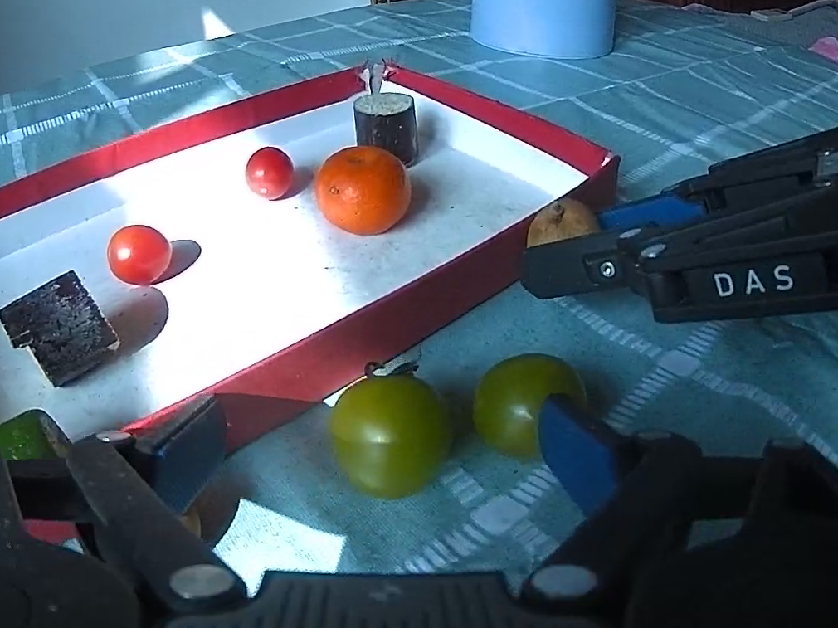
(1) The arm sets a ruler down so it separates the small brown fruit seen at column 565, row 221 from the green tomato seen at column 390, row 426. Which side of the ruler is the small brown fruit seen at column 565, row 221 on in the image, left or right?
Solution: Right
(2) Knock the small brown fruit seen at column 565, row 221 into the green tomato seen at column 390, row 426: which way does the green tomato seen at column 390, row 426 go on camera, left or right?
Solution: Left
